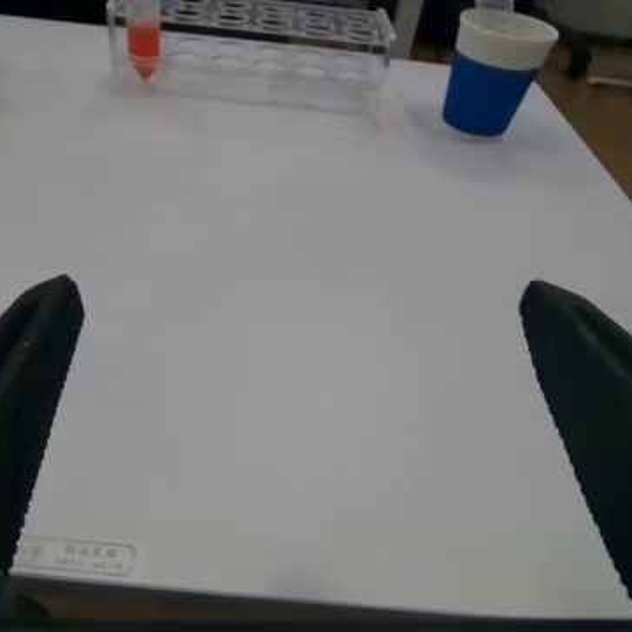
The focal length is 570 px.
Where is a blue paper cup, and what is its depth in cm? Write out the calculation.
Position in the image: (506, 41)
Endpoints: (453, 66), (530, 81)
Span in pixels = √((530 − 453)² + (81 − 66)²) = 78 px
Physical span ≈ 6.2 cm
Distance from the camera = focal length × physical span / span in pixels = 570 × 6.2 / 78 = 45.3 cm
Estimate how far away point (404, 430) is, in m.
0.272
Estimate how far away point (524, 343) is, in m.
0.328
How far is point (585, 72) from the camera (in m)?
2.687
